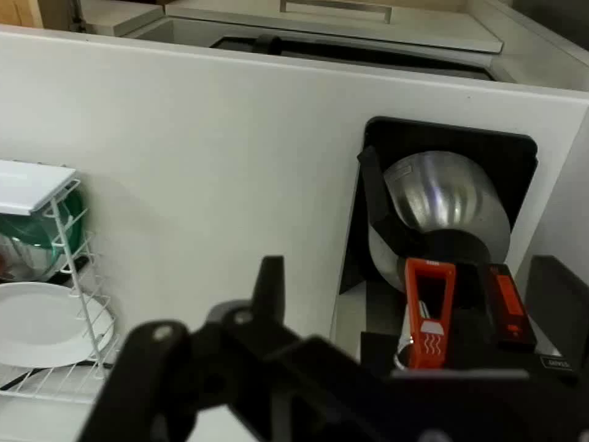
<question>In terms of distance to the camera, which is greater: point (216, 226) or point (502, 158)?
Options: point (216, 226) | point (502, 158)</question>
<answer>point (216, 226)</answer>
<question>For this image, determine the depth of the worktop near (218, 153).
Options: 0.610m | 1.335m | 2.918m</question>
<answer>0.610m</answer>
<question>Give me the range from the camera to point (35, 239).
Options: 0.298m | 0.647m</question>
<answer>0.647m</answer>
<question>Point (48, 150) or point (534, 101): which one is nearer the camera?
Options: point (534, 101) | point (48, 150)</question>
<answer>point (534, 101)</answer>
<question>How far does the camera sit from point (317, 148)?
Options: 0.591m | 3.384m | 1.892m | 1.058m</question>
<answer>0.591m</answer>
